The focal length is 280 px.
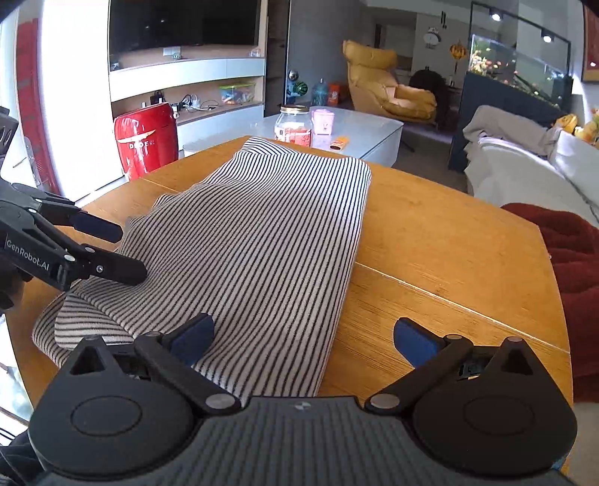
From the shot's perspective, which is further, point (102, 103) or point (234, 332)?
point (102, 103)

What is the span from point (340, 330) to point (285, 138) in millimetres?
706

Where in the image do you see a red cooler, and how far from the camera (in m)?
(146, 138), 0.824 m

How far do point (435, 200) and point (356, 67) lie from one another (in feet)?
8.287

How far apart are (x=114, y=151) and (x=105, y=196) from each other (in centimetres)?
166.0

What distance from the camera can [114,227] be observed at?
0.748ft

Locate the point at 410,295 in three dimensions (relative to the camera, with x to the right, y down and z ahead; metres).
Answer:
(0.087, 0.034, 0.213)

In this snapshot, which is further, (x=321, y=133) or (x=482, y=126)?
(x=482, y=126)

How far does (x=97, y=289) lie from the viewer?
164mm

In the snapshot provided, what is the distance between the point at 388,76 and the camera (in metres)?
2.313

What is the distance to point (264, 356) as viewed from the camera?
13.7 centimetres

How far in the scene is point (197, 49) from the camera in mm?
1787

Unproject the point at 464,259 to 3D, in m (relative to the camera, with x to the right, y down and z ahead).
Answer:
(0.167, 0.005, 0.255)

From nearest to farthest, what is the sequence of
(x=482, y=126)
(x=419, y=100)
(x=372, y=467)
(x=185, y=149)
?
(x=372, y=467) → (x=185, y=149) → (x=482, y=126) → (x=419, y=100)

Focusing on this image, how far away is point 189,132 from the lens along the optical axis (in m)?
2.019

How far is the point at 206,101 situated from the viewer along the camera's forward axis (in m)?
2.303

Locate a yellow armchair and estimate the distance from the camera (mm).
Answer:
(386, 89), 2005 mm

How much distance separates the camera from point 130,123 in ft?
2.564

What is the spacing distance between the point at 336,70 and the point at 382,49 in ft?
6.255
